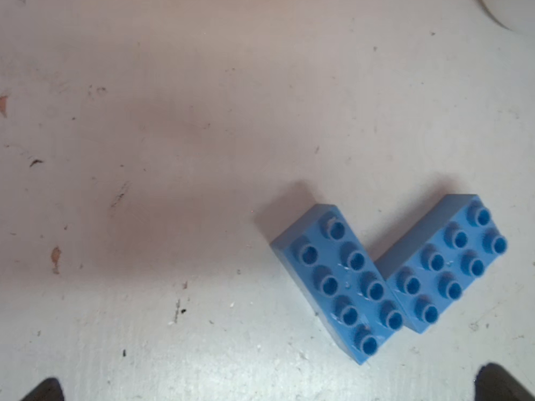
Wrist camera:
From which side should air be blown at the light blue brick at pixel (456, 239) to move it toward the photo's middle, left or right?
Right

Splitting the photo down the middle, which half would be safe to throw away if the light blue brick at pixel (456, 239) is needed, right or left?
Left

